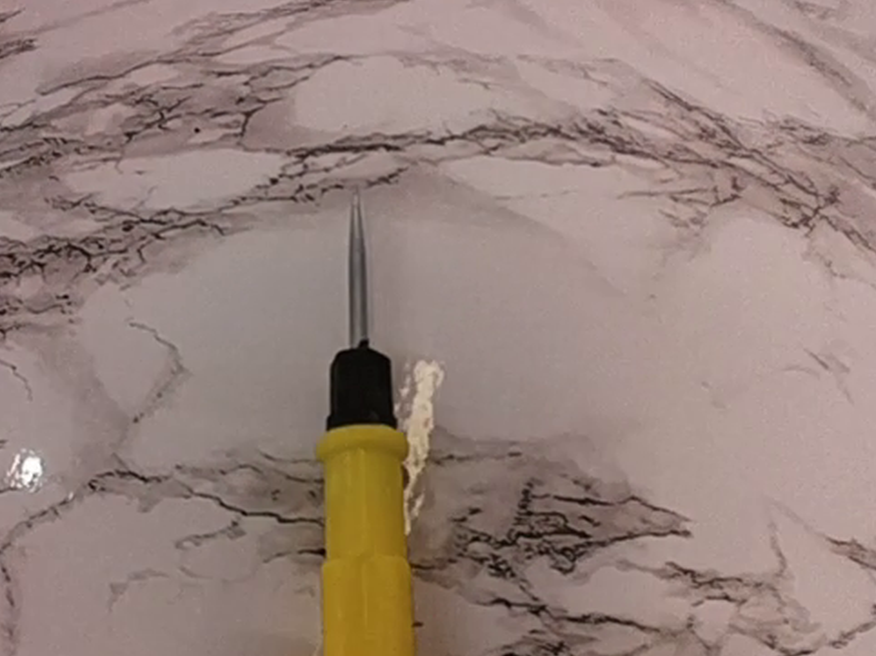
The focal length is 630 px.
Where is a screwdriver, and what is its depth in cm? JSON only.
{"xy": [368, 618], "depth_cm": 10.5}
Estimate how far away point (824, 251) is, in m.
0.151
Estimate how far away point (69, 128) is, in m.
0.194
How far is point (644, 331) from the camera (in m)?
0.143
